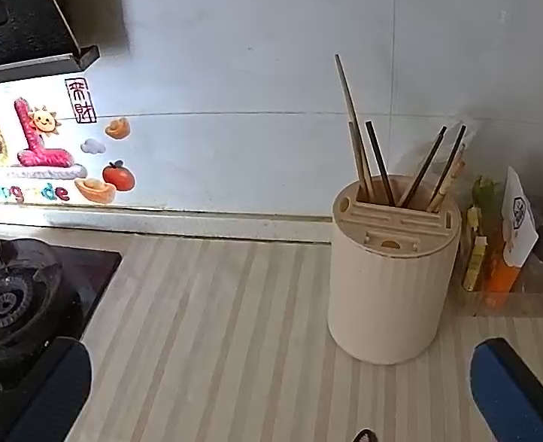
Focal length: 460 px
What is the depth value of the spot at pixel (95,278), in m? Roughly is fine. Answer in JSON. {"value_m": 0.71}
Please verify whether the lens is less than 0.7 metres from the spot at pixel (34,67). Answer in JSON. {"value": true}
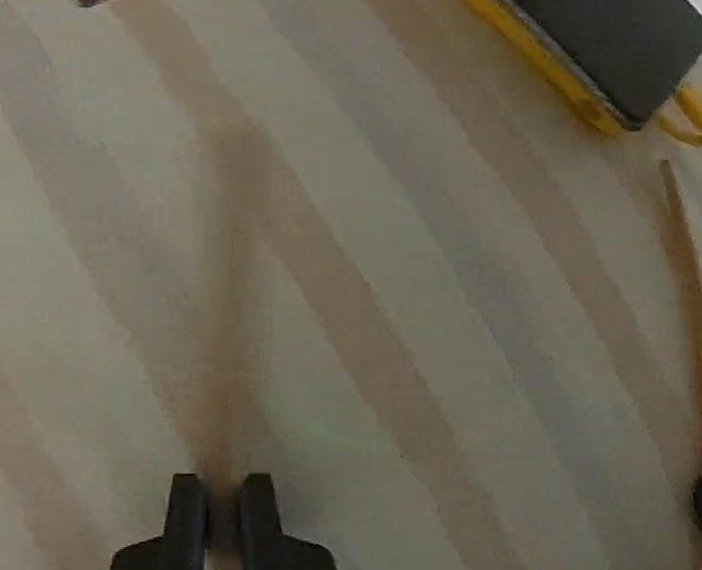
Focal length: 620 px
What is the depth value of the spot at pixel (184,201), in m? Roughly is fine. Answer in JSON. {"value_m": 0.14}
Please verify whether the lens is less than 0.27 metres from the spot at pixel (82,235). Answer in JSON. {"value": true}
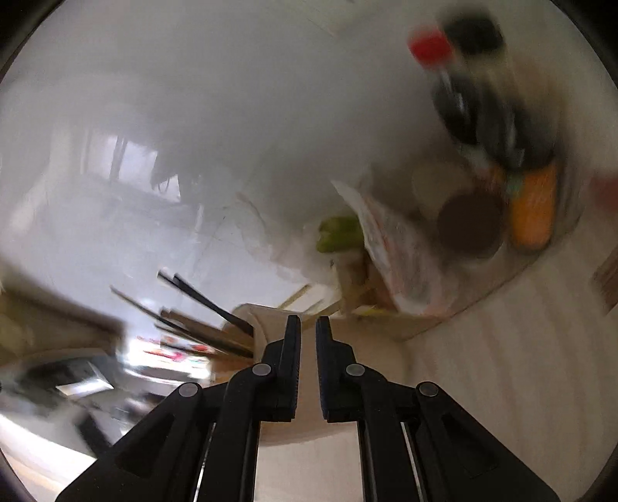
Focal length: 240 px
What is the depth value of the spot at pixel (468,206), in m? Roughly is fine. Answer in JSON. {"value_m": 0.18}
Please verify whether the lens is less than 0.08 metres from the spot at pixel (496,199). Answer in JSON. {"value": false}
